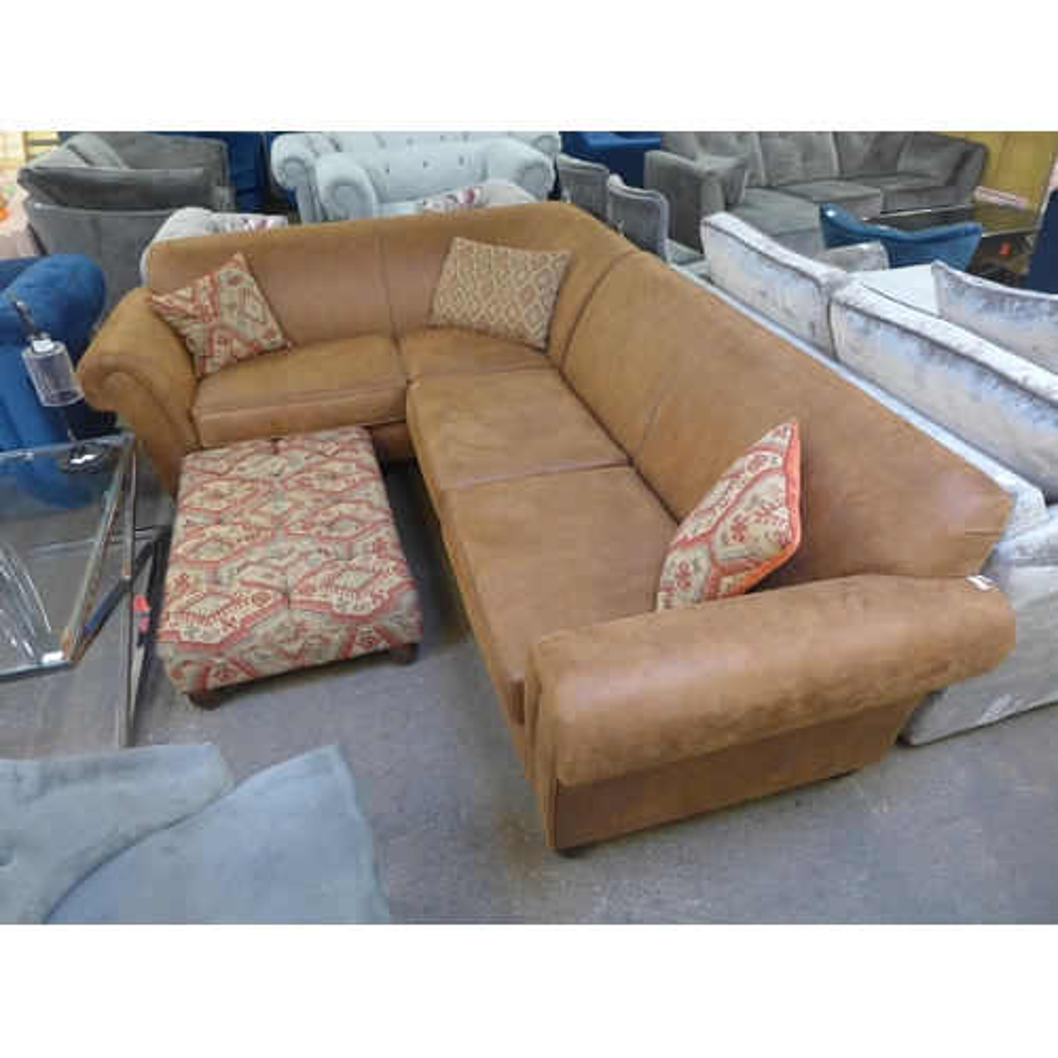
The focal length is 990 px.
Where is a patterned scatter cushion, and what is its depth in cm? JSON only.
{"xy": [739, 525], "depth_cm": 199.7}
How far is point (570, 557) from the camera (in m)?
2.39
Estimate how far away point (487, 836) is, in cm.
228.8
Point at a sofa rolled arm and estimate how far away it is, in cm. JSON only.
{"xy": [750, 667], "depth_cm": 183.3}
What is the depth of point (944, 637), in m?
1.90
